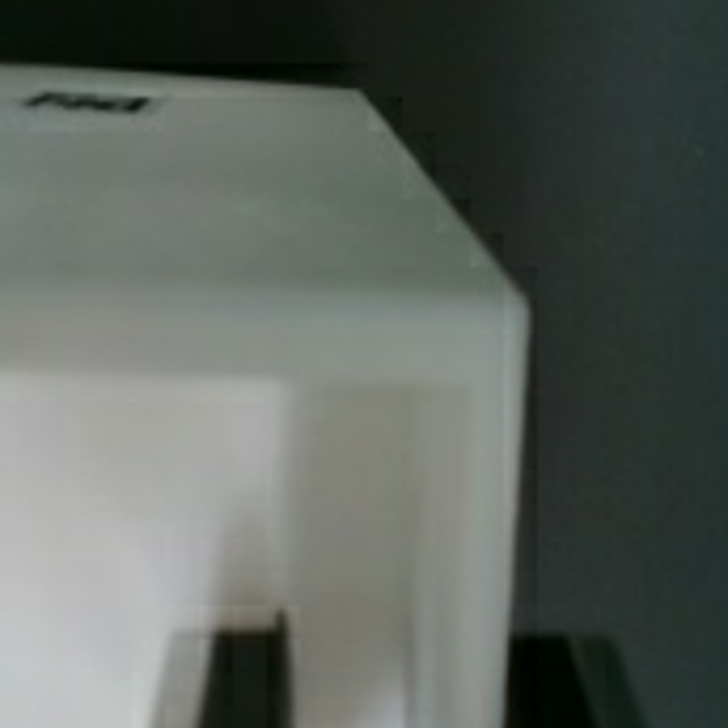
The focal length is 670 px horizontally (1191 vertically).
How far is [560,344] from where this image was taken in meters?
0.191

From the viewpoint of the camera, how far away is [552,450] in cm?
19.6

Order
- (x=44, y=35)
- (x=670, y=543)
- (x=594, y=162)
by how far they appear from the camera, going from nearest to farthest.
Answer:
(x=44, y=35)
(x=594, y=162)
(x=670, y=543)

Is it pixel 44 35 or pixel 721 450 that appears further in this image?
pixel 721 450

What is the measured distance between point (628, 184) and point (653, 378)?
1.33 inches

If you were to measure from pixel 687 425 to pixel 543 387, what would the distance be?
45mm

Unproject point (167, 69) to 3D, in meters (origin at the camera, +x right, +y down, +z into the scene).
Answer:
(-0.049, -0.041, 0.165)

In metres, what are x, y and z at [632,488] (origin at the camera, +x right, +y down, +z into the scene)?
(0.079, 0.021, 0.202)

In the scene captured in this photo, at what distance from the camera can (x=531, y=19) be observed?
175mm

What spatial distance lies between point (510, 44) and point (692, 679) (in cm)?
12.7

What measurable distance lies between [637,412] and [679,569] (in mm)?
33

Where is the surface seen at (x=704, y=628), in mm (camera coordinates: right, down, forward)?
(105, 46, 213)

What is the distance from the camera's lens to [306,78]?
0.170m

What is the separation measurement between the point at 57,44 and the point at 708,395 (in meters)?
0.187

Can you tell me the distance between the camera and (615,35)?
0.179m

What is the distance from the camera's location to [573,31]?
0.177 metres

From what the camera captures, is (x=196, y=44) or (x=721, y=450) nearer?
(x=196, y=44)

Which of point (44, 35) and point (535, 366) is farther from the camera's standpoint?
point (535, 366)

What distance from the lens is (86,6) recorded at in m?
0.160

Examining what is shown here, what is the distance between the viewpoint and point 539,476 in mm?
197

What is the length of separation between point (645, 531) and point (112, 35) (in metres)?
0.169

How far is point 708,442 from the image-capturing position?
0.663ft

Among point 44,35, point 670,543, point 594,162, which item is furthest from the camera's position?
point 670,543
